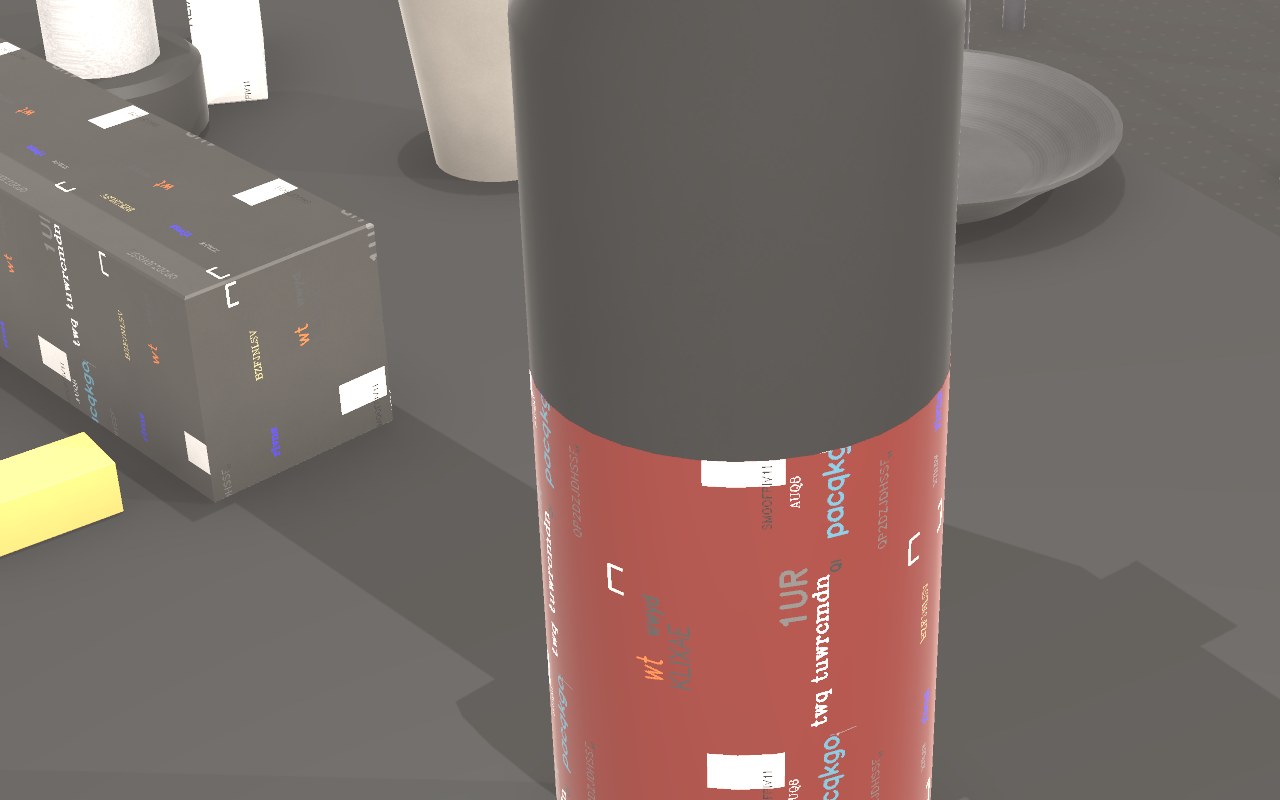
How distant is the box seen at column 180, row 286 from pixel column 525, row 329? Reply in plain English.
15.9 cm
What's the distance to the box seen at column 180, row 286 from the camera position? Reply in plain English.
Somewhere near 68.6 cm.
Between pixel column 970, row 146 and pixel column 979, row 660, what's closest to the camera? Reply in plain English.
Pixel column 979, row 660 is in front.
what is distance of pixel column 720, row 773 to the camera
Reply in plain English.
47.7 cm from the camera.
